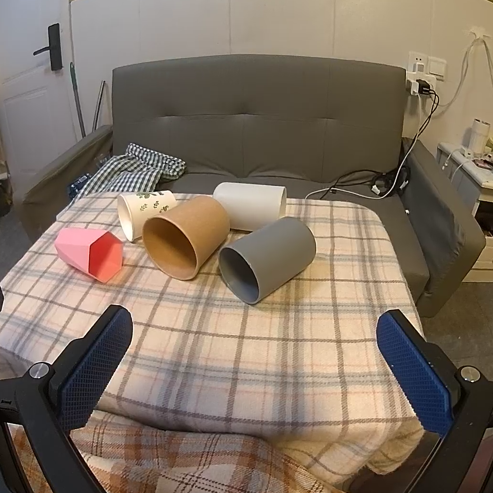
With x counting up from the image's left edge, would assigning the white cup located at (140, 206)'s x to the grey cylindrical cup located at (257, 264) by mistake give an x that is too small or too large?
too small
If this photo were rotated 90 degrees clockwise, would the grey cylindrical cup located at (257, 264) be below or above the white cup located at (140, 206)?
below
